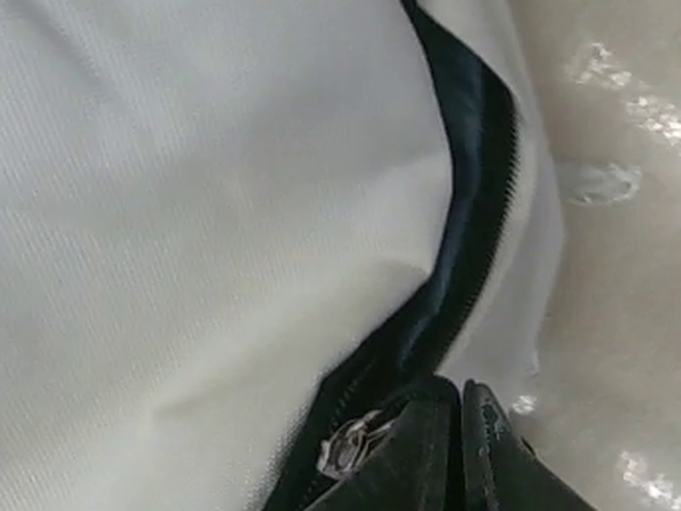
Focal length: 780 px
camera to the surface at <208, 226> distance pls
about 6.9 in
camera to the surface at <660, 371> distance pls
about 8.8 in
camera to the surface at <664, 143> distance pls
about 8.4 in
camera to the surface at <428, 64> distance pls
about 6.6 in
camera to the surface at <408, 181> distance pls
about 6.5 in
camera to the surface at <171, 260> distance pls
about 7.0 in
